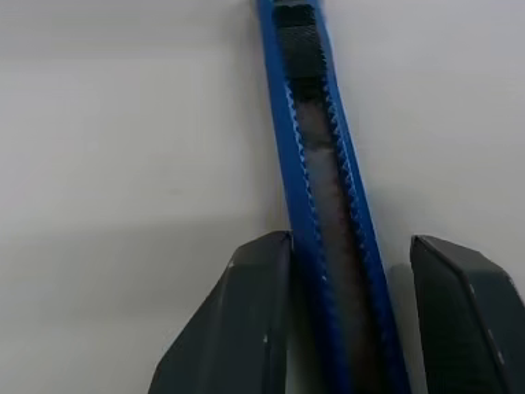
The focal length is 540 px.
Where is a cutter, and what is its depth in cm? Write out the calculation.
Location: (302, 95)
Opposite edges: (294, 242), (372, 225)
Apparent span = sqrt((372 - 294)^2 + (242 - 225)^2) = 80 px
Actual span: about 1.5 cm
Distance = focal length * actual span / apparent span = 540 * 1.5 / 80 = 10.1 cm
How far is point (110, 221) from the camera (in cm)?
10.3
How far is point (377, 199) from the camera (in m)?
0.109
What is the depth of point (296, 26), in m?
0.113
